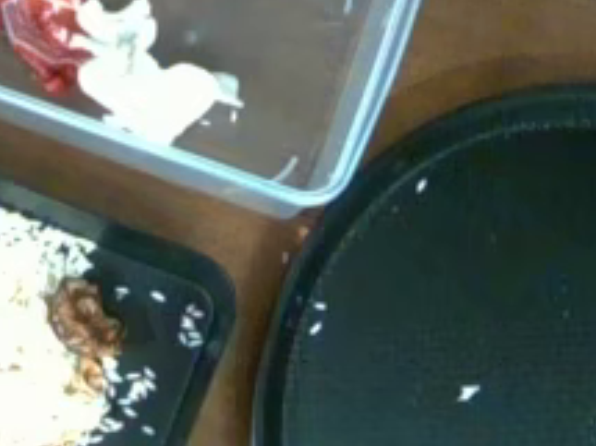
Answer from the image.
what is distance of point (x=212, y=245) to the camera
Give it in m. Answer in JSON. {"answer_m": 0.469}
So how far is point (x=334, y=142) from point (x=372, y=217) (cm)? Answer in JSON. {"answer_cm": 6.0}
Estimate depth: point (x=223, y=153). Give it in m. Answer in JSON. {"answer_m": 0.478}
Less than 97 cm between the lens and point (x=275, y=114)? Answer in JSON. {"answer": true}
